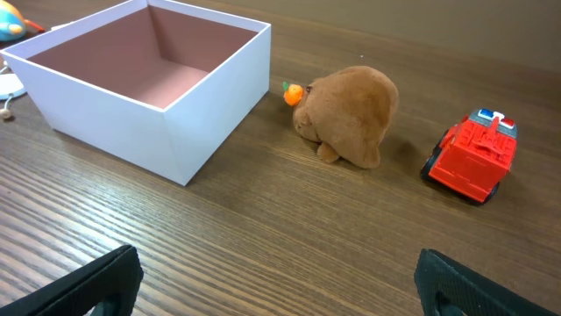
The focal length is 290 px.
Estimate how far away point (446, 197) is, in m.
0.29
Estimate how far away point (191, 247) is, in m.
0.23
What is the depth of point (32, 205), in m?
0.25
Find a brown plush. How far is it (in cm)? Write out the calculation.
Pixel: (345, 109)
Opposite edges: (328, 162), (359, 66)
Size in the image = sqrt((359 - 328)^2 + (162 - 66)^2) = 101 px
Physical size ≈ 10.2 cm
Distance = focal length * physical size / size in the image = 290 * 10.2 / 101 = 29.3 cm
